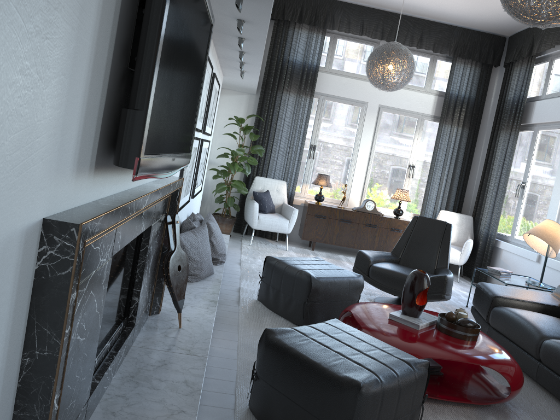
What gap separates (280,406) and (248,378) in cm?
50

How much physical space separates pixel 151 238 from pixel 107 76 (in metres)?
1.10

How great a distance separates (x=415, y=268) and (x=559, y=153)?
2295 millimetres

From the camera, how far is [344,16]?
6.39m

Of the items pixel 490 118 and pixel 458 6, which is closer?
pixel 458 6

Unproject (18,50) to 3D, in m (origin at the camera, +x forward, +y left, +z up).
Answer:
(0.78, 0.42, 0.22)

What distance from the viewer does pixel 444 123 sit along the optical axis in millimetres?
6654

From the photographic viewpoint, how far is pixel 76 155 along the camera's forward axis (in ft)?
3.71

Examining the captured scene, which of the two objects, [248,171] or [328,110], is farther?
[328,110]

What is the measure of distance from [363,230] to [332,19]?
110 inches

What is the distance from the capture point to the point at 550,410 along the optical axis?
272 centimetres

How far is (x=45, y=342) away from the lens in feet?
3.36

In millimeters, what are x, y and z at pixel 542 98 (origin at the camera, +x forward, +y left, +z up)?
(5795, -3136, 1098)

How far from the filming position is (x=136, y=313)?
2208mm

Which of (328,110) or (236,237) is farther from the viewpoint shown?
(328,110)

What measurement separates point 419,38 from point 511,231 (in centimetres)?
277

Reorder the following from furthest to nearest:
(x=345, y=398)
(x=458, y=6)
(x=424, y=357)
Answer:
(x=458, y=6) → (x=424, y=357) → (x=345, y=398)

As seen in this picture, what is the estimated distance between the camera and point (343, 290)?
3482mm

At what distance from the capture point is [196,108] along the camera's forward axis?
2.32 metres

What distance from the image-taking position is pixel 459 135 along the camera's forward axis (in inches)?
262

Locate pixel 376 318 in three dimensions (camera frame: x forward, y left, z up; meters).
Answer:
(2.87, -0.57, -0.76)

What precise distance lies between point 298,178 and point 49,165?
578cm

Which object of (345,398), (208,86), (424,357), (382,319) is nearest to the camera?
(345,398)
